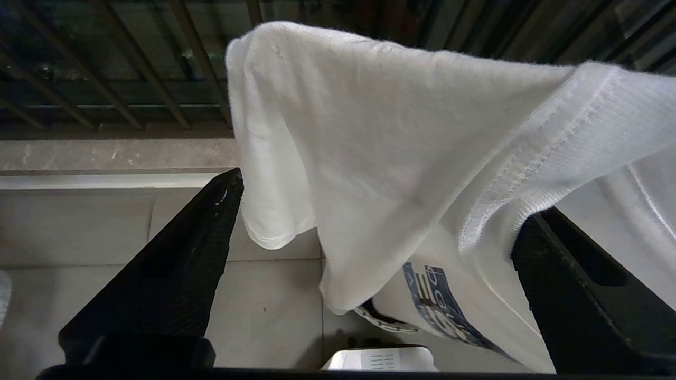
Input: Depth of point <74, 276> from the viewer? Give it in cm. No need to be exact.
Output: 118 centimeters
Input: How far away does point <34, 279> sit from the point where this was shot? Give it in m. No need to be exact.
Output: 1.17 meters
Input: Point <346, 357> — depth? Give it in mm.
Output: 899 millimeters
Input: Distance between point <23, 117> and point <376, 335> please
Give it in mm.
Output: 1202 millimeters
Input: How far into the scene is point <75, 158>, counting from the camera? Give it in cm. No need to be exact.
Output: 100 centimeters
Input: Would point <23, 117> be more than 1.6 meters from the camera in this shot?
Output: Nope
